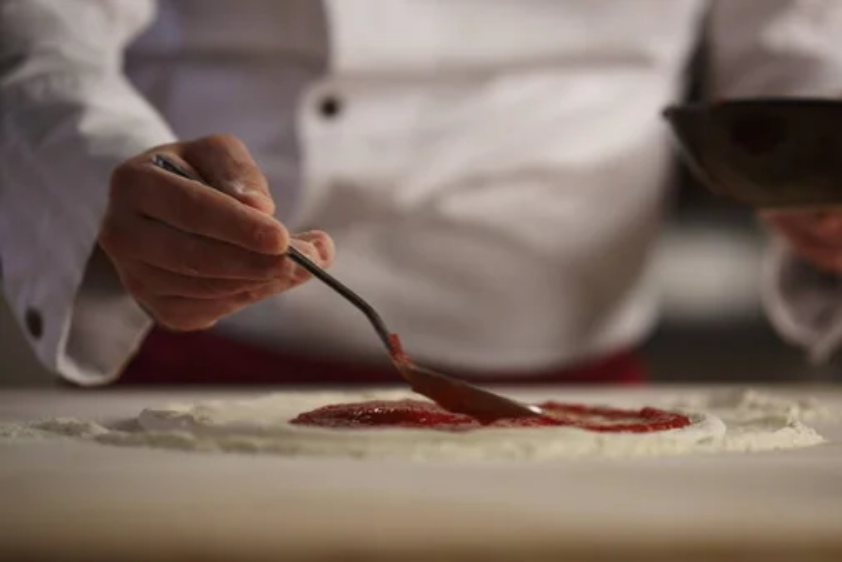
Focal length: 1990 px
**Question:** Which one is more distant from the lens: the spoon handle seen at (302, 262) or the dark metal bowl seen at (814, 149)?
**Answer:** The dark metal bowl

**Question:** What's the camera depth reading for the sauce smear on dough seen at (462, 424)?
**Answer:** 89.2 cm

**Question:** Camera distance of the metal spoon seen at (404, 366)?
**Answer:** 93.1 cm

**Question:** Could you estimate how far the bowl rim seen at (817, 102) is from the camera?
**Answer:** 102.4 cm

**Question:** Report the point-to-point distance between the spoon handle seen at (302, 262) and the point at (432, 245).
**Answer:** 40.1 cm

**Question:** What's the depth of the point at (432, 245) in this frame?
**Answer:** 127.6 cm

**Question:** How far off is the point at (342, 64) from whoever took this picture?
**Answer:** 121.4 cm

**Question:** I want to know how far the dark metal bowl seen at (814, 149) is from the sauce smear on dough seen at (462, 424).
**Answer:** 27.0 cm

